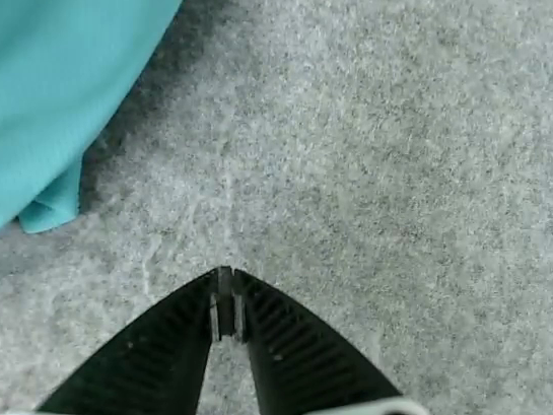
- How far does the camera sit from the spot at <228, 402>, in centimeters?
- Roughly 16.1 centimeters.
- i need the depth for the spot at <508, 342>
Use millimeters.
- Close to 188 millimeters.
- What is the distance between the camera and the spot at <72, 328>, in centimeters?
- It's about 14.8 centimeters away.
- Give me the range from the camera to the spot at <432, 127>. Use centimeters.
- I'd say 18.2 centimeters.
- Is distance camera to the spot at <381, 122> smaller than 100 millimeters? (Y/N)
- N
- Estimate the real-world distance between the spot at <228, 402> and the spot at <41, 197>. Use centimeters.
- About 9.2 centimeters apart.
